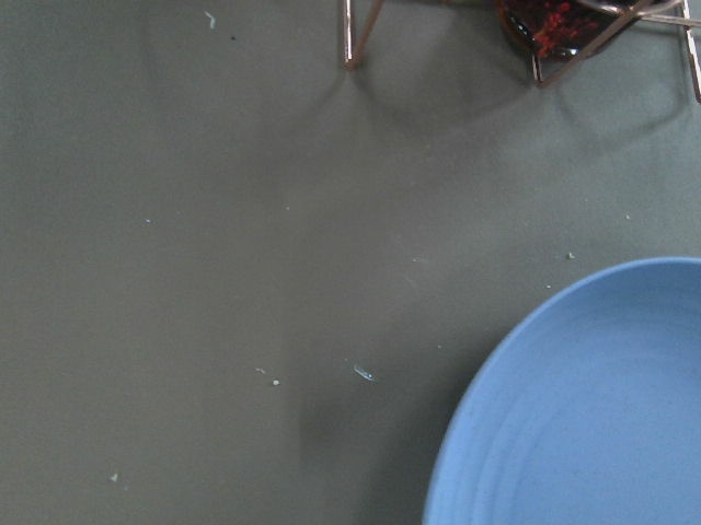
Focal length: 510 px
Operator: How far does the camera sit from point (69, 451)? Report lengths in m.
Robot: Roughly 0.174m.
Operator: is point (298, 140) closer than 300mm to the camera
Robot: Yes.
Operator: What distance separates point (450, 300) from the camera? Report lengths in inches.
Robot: Roughly 8.3in.
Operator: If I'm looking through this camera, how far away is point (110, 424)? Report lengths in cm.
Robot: Roughly 17.8cm.
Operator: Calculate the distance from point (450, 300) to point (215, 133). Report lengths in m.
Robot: Roughly 0.116m.
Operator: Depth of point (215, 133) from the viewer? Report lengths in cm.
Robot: Roughly 20.2cm.
